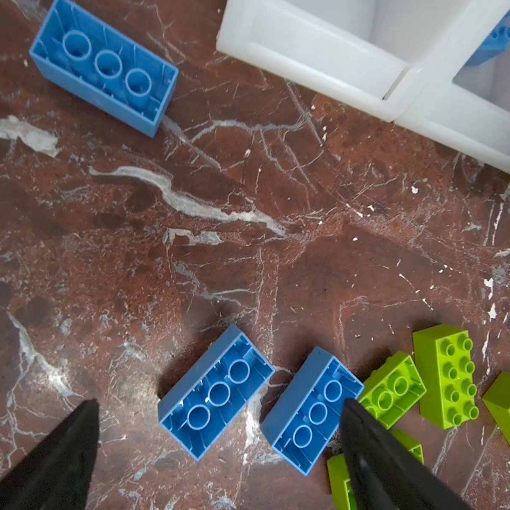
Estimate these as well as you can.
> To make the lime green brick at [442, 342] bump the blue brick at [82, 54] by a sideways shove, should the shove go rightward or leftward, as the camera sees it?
Leftward.
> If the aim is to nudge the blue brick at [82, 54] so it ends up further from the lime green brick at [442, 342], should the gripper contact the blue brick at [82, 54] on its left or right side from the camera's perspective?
Right.
